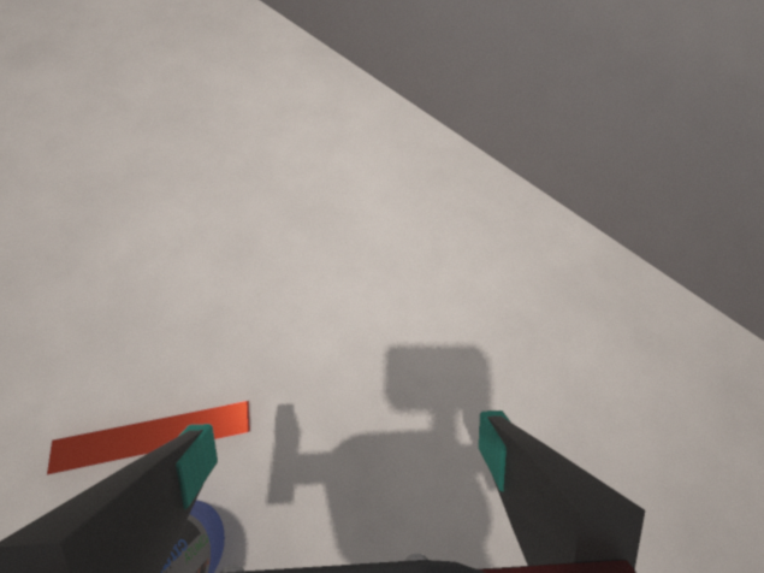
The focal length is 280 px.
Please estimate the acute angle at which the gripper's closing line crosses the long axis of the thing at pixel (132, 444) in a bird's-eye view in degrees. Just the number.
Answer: 9
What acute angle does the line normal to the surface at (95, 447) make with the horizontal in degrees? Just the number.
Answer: 90
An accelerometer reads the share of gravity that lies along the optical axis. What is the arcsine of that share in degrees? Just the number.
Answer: 72
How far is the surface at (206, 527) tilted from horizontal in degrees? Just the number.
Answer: 89
